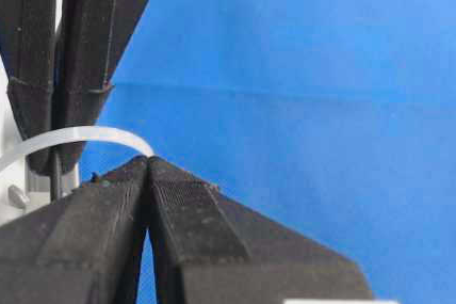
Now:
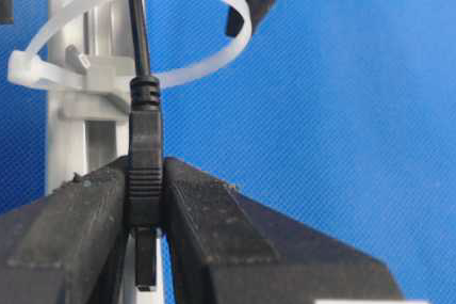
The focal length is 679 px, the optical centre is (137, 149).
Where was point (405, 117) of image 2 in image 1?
[309, 230]
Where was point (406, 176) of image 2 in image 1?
hidden
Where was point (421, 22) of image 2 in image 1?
[320, 148]
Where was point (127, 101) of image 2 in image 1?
hidden
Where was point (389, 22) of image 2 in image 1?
[292, 149]
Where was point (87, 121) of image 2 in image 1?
hidden
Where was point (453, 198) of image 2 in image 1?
hidden
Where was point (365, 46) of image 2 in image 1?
[273, 170]
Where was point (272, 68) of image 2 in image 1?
hidden
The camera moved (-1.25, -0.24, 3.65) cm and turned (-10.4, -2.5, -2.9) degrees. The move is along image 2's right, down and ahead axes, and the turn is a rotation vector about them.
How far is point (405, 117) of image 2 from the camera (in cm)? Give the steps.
Same point in image 1: (309, 230)
Lens distortion: small
Without the rotation = (309, 230) rotated by (10.4, 2.5, 2.9) degrees = (339, 116)
Parallax in x = 339 - 405 = -66 px
Pixels from centre = 339 - 137 = 202 px
Depth = (focal length × move right - pixels from centre × move ahead) / parallax = (679 × (-1.25) - 202 × 3.65) / (-66) = (-848.75 - 737.3) / (-66) = -1586.05 / (-66) = 24.0 cm
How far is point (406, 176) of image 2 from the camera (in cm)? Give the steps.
Same point in image 1: hidden, so can't triangulate
Estimated depth ≈ 22.5 cm
